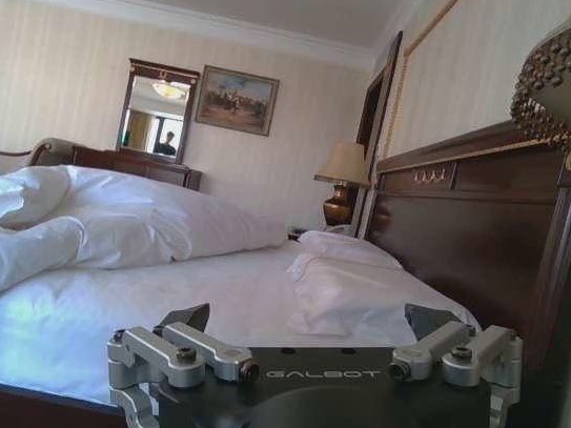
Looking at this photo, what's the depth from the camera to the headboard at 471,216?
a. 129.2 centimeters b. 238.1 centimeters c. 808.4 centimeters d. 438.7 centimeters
a.

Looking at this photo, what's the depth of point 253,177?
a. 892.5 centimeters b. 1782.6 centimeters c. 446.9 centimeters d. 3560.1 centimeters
c.

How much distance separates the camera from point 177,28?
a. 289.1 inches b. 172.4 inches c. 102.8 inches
b.

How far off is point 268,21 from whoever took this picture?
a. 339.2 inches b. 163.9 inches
b.

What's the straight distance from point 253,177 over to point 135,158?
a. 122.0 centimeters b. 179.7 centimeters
a.

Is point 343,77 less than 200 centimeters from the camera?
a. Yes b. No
b.

